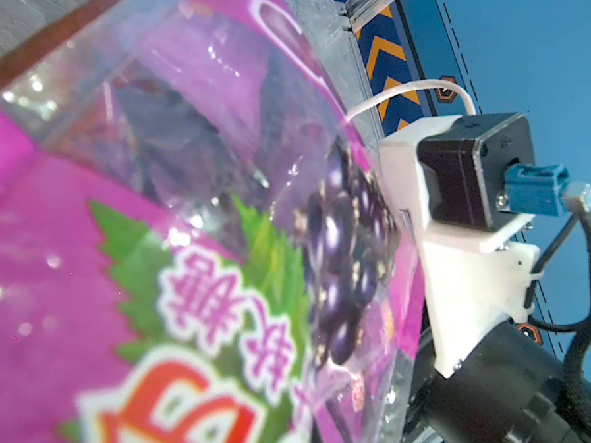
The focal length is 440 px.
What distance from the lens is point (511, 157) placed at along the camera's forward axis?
14.8cm

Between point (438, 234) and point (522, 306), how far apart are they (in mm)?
44

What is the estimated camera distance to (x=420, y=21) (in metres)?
0.769

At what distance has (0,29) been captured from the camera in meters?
0.460

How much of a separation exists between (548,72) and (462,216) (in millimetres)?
596

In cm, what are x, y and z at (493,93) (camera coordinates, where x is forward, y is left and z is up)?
(69.1, -31.1, 19.2)

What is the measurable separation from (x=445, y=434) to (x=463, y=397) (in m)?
0.021

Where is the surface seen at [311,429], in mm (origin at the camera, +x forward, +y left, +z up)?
(79, -3, -33)

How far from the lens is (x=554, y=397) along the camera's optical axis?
177mm

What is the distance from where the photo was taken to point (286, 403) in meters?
0.072

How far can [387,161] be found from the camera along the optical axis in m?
0.170

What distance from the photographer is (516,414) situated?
0.581 feet

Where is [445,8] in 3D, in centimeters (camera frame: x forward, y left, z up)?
(72.9, -25.4, 34.0)

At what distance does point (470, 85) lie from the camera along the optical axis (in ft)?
2.361

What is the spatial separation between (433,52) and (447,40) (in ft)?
0.102

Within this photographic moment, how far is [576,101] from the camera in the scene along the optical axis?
60.5 cm
